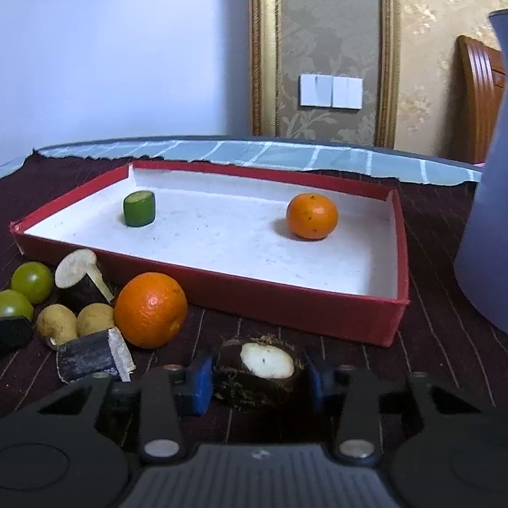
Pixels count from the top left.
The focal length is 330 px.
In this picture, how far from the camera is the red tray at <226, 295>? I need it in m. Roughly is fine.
0.19 m, roughly.
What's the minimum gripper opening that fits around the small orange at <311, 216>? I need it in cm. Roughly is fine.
Somewhere near 4 cm.
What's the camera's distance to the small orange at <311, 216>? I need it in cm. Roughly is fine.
Close to 26 cm.
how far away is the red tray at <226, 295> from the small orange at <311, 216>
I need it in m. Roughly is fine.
The distance is about 0.11 m.
